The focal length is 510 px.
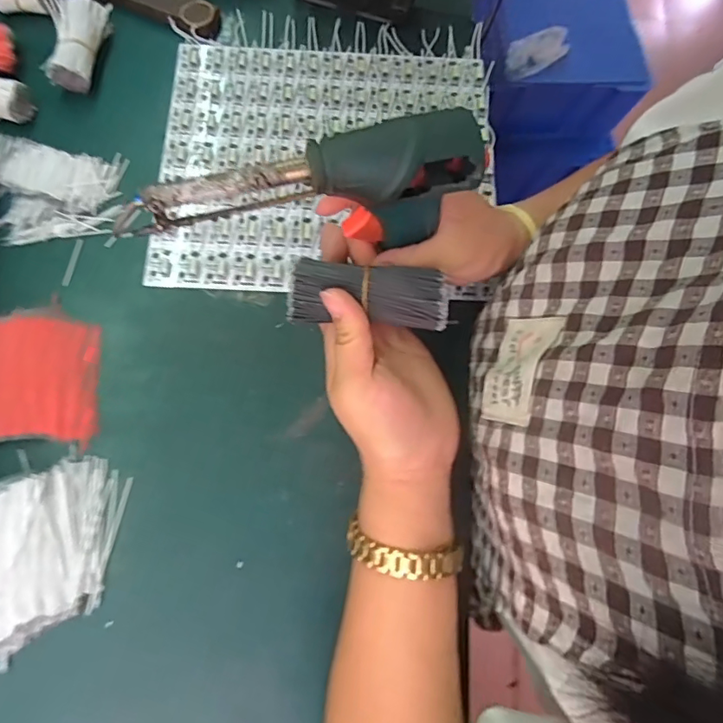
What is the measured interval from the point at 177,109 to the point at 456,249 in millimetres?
299

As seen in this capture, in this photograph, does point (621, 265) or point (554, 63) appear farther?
point (554, 63)

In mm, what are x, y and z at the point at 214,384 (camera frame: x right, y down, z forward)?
(-111, 13, 379)

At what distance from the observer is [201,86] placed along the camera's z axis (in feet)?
1.39

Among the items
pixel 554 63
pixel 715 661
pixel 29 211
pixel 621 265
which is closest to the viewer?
pixel 715 661

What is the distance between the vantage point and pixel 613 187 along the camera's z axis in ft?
0.88

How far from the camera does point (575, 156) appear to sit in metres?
1.08

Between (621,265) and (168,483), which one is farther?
(168,483)

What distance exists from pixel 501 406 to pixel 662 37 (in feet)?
6.62

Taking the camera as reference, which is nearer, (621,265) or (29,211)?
(621,265)

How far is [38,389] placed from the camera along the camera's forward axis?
0.35 meters

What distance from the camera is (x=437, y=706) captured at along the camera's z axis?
28.3 cm

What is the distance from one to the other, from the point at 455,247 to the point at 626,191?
9.0 cm

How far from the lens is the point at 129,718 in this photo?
343mm

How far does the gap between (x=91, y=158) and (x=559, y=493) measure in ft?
1.36

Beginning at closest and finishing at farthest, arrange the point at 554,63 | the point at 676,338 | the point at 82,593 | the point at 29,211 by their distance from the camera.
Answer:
the point at 676,338 → the point at 82,593 → the point at 29,211 → the point at 554,63

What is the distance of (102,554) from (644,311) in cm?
35.2

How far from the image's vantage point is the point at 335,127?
432 millimetres

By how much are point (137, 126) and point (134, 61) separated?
0.245 feet

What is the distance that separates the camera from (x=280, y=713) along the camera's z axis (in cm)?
35.5

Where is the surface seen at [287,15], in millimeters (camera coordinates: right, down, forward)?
(-72, -344, 449)

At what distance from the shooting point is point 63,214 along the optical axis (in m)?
0.38

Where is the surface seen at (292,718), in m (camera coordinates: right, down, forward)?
(-0.046, 0.215, 0.356)
